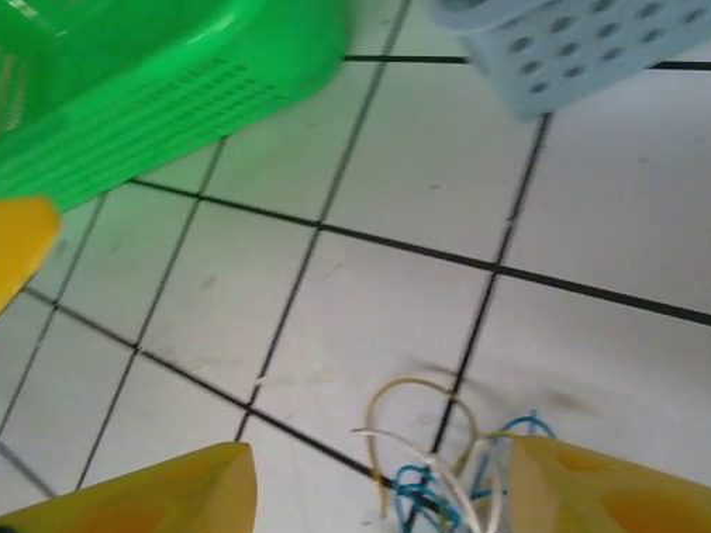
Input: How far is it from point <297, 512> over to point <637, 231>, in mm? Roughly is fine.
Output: 187mm
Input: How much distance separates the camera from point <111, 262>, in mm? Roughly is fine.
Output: 375mm
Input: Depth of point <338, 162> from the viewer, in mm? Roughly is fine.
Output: 299mm
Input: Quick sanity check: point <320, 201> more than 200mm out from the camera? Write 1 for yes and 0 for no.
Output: 1
